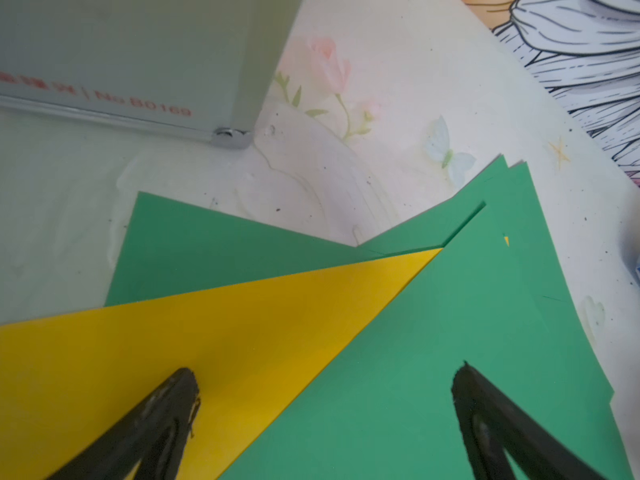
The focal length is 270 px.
Input: Estimate how far from the lens the point at 179,279 is. Give it in cm. Digits only.
Output: 10.2
Input: Estimate how far from the lens the point at 538,436 is. Give it in cm. Digits only.
Output: 6.7
Input: Estimate how far from the lens the point at 25,148 is. Give it in cm. Digits only.
Output: 8.9
Input: Estimate how far from the lens the point at 77,403 is. Give it in cm. Digits only.
Output: 8.7
Input: Estimate how far from the lens the point at 120,458 is. Give it in cm. Digits only.
Output: 6.4
Input: Estimate how far from the lens the point at 303,130 is. Give it in cm. Digits only.
Output: 13.0
Input: What is the direct line distance between the point at 25,148 and the point at 77,403? Give it in cm. Digits only.
Output: 7.8
